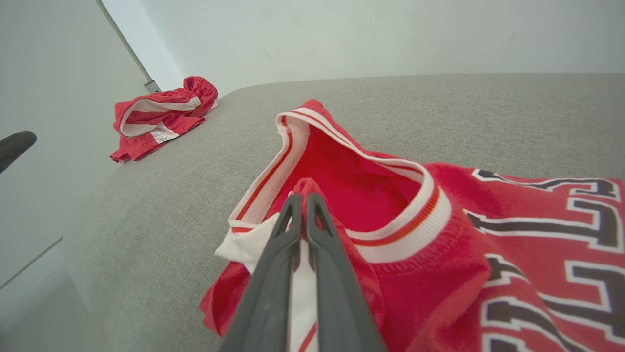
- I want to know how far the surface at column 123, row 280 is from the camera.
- 9.0 inches.
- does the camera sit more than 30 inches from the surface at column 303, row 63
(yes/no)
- No.
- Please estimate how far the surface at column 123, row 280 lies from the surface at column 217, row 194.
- 4.8 inches.
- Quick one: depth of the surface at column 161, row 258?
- 8.8 inches.
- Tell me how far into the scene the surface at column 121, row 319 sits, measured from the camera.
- 7.7 inches.
